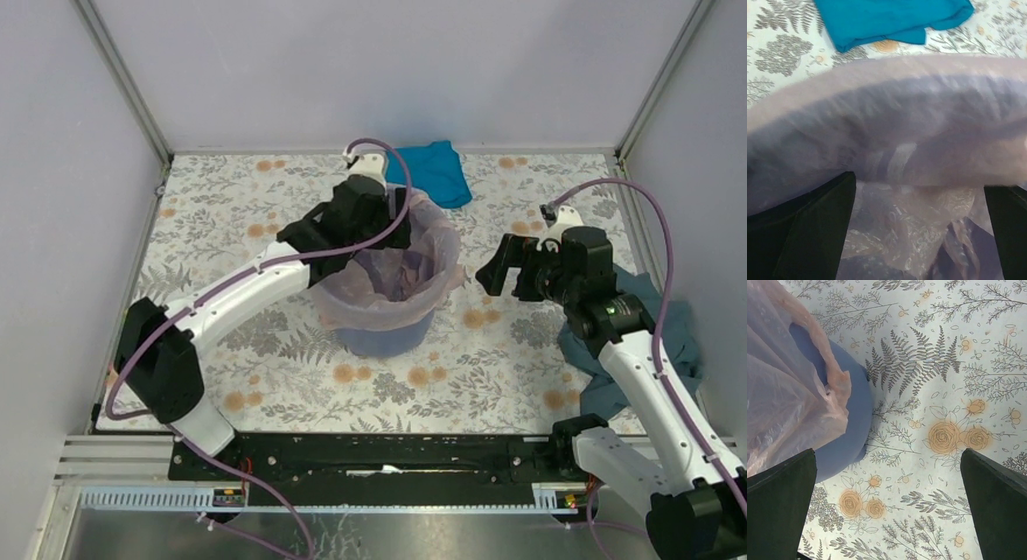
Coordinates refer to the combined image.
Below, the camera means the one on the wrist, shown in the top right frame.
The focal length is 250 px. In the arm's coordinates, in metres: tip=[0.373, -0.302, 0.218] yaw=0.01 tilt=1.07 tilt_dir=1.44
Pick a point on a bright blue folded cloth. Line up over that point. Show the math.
Bright blue folded cloth: pixel (893, 17)
Where the gripper would land: (885, 181)
Error right in the picture ~ 0.001 m
Error up in the picture ~ 0.236 m
Picture right, in the arm's axes = (cos(yaw), sin(yaw)) = (cos(0.01), sin(0.01)) = (1.000, 0.010)
Picture up, in the arm's axes = (-sin(yaw), cos(yaw)) = (-0.010, 1.000)
Move = error right * picture right + error up * picture up = 0.001 * (1.000, 0.010) + 0.236 * (-0.010, 1.000) = (-0.001, 0.236) m
New position = tip + move = (0.373, -0.302) + (-0.001, 0.236) = (0.372, -0.066) m
Distance to move = sqrt((-0.001)**2 + 0.236**2) = 0.236 m
Lined up already (within 0.02 m)? 0.236 >= 0.02, so no
